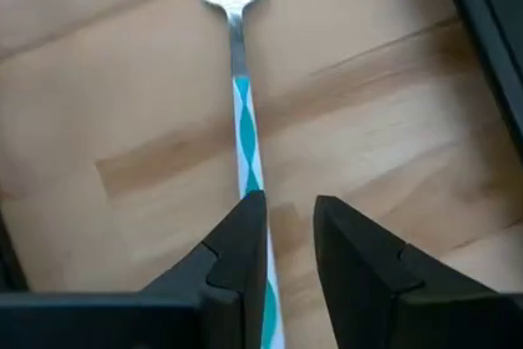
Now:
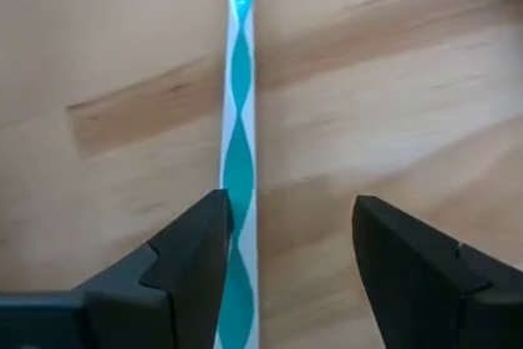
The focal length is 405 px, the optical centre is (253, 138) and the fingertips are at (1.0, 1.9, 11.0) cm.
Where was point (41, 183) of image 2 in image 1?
[80, 222]
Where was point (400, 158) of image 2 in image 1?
[346, 187]
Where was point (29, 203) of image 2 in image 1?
[71, 238]
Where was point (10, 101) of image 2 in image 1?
[53, 161]
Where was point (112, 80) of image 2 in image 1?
[129, 140]
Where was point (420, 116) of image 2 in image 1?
[361, 154]
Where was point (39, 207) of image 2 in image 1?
[79, 240]
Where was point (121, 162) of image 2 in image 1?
[140, 202]
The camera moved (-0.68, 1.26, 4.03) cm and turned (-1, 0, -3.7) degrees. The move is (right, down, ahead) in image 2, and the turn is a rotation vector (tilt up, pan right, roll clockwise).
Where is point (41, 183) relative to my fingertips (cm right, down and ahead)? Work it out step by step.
In image 1: (80, 222)
Lens distortion: small
With the camera's turn undone = (80, 222) rotated by (1, 0, 3.7) degrees = (76, 203)
Shift in x = 76 - 41 = 35 px
Pixels from centre = 76 - 253 = -177 px
Depth = (focal length * move right - pixels from centre * move ahead) / shift = (405 * (-0.68) - (-177) * 4.03) / 35 = (-275.4 - (-713.31)) / 35 = 437.91 / 35 = 12.5 cm
Right of the camera = (x - centre x) * depth / focal length = (41 - 253) * 12.5 / 405 = -6.5 cm
Down from the camera = (y - centre y) * depth / focal length = (183 - 138) * 12.5 / 405 = 1.4 cm
From the fingertips = (right, down, depth) - fingertips = (-6.5, 1.4, 12.5) - (1.0, 1.9, 11.0) = (-7.5, -0.5, 1.5) cm
Between the fingers? no
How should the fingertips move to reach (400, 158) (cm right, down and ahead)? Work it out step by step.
In image 1: (346, 187)
Lens distortion: small
With the camera's turn undone = (346, 187) rotated by (1, 0, 3.7) degrees = (343, 186)
Shift in x = 343 - 400 = -57 px
Pixels from centre = 343 - 253 = 90 px
Depth = (focal length * move right - pixels from centre * move ahead) / shift = (405 * (-0.68) - 90 * 4.03) / (-57) = (-275.4 - 362.7) / (-57) = -638.1 / (-57) = 11.2 cm
Right of the camera = (x - centre x) * depth / focal length = (400 - 253) * 11.2 / 405 = 4.1 cm
Down from the camera = (y - centre y) * depth / focal length = (158 - 138) * 11.2 / 405 = 0.6 cm
From the fingertips = (right, down, depth) - fingertips = (4.1, 0.6, 11.2) - (1.0, 1.9, 11.0) = (3.1, -1.3, 0.2) cm
Between the fingers? maybe
